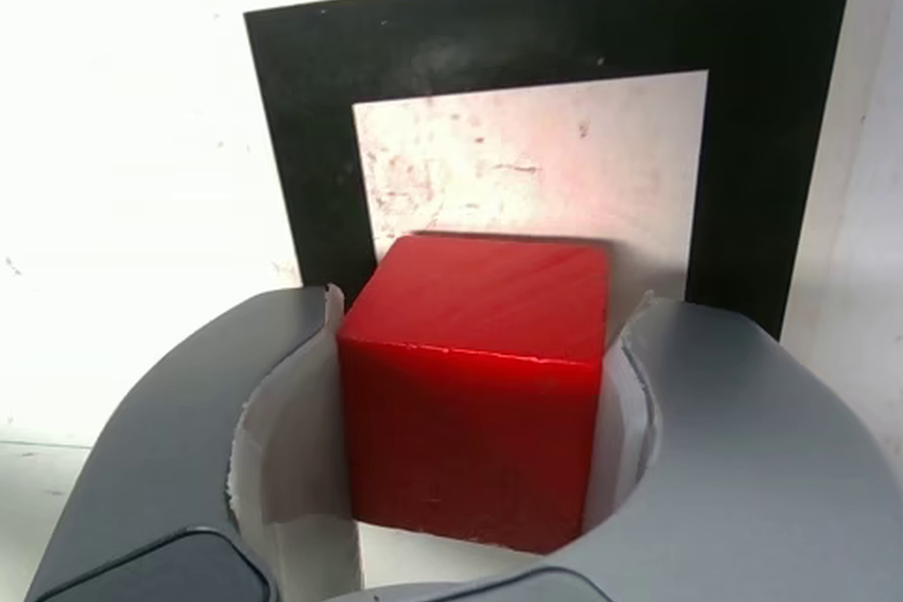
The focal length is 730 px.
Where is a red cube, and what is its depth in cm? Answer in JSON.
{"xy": [473, 335], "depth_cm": 11.2}
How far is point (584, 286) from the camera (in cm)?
12.3
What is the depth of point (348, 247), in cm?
15.6
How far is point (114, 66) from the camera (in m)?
0.15
